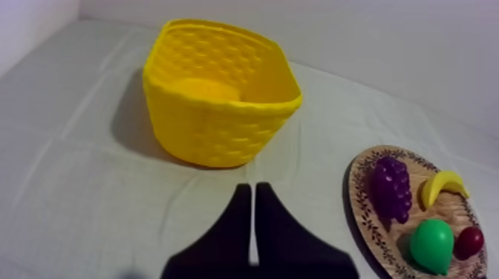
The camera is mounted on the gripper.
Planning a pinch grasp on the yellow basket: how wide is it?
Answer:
168 millimeters.
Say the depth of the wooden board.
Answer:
348 millimeters.
